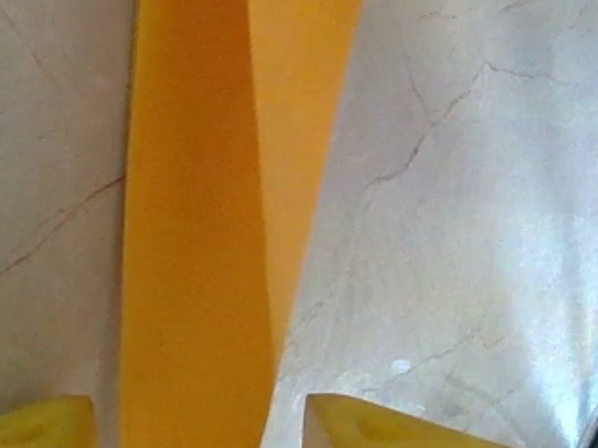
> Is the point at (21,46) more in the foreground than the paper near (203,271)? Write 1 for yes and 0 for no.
1
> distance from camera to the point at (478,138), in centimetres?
20.8 centimetres from the camera.
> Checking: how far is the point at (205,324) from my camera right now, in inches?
Approximately 4.1 inches.
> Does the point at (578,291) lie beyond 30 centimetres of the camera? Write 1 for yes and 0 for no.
1
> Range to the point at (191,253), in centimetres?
Close to 10.0 centimetres.
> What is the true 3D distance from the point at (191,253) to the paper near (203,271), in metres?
Straight line: 0.003 metres.
